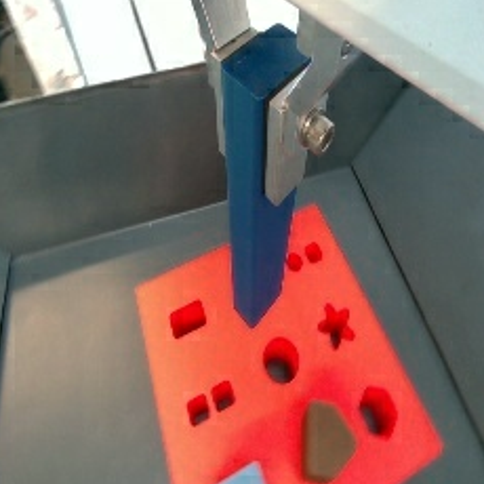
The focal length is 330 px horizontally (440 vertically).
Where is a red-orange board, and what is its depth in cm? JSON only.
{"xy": [224, 407], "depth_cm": 32.9}
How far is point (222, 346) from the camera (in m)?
0.333
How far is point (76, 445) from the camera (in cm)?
33.5
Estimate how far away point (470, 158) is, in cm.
38.6
